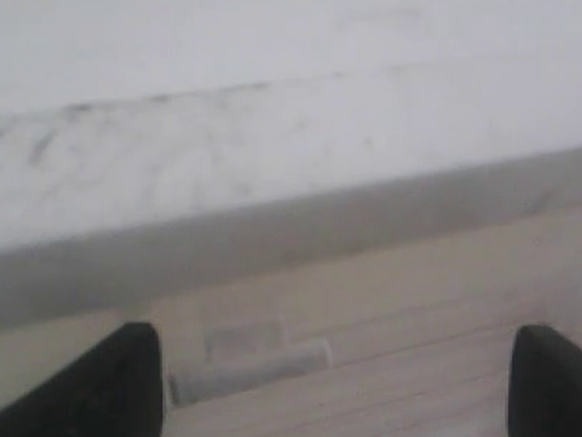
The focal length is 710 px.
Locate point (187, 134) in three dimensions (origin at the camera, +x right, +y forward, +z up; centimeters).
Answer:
(-1.3, 8.9, 1.0)

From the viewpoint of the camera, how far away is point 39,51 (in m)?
0.11

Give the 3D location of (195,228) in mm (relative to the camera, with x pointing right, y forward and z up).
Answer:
(-11, 87, -1)

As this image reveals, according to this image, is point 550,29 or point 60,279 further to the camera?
point 550,29

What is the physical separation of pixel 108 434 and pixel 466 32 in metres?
0.08

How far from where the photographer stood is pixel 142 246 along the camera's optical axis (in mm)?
86

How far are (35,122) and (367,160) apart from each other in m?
0.04

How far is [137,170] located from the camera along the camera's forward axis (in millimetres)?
85

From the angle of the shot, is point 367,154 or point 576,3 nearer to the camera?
point 367,154

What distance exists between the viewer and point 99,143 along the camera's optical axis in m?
0.09

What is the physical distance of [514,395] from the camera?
115 mm

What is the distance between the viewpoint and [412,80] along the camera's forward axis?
0.10m

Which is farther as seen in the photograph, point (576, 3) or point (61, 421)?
point (576, 3)

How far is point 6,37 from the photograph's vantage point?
109 mm

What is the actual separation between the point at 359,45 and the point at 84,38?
42 millimetres

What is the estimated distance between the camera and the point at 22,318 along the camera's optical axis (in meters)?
0.09

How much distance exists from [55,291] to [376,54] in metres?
0.06

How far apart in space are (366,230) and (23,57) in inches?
2.17

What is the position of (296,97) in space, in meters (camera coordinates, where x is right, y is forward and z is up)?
(0.001, 0.095, 0.016)

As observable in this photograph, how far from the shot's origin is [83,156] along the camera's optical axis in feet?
0.28
